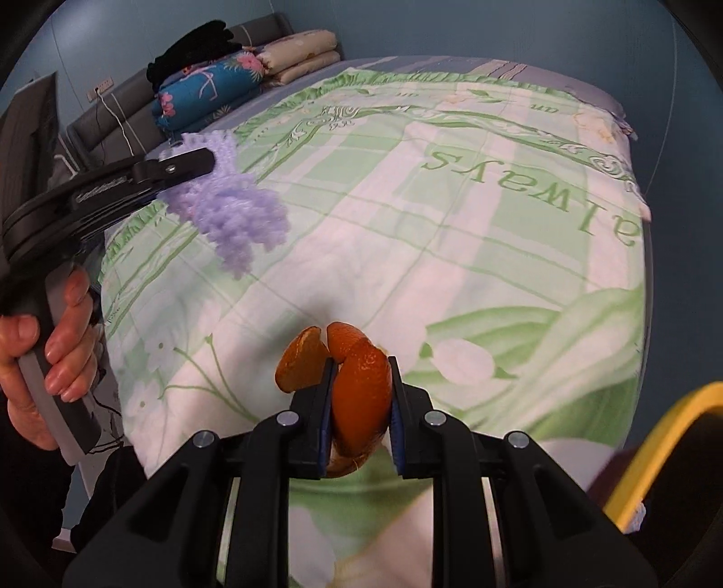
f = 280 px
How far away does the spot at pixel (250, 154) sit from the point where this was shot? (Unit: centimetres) 59.8 centimetres
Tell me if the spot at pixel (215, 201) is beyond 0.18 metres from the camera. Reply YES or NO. NO
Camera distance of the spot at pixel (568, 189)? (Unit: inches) 11.1 inches
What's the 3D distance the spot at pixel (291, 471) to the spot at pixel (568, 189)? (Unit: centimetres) 41.9 centimetres
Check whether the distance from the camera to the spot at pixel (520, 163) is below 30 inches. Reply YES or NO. YES
